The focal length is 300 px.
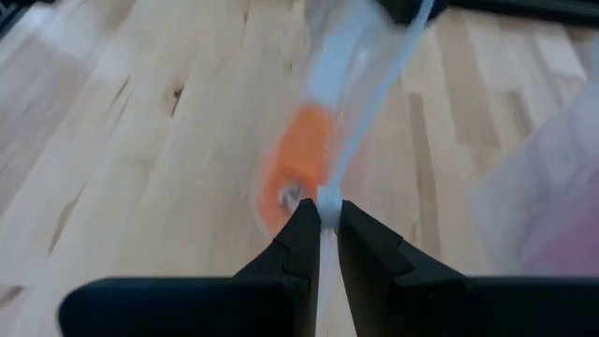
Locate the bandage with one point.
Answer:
[293, 170]

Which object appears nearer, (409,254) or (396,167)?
(409,254)

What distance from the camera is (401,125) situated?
0.289 meters

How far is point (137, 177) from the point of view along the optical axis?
238mm

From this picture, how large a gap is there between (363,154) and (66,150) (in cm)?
24.6

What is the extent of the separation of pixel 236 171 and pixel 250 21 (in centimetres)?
19.2

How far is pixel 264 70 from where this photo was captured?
0.307m

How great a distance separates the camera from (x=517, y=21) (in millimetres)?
392

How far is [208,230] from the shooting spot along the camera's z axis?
223 millimetres

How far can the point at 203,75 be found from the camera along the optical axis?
0.974 feet

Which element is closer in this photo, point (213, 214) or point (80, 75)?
point (213, 214)

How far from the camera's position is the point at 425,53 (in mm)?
344

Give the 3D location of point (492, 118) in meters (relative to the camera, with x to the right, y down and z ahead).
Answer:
(0.195, -0.051, 0.306)

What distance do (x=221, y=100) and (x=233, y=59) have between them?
0.056 m

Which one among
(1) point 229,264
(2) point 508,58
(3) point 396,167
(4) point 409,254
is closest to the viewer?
(4) point 409,254

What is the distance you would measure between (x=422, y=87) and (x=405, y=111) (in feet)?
0.137

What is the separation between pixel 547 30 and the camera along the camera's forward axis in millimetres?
389

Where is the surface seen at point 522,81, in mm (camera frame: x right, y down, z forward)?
(249, -97, 337)
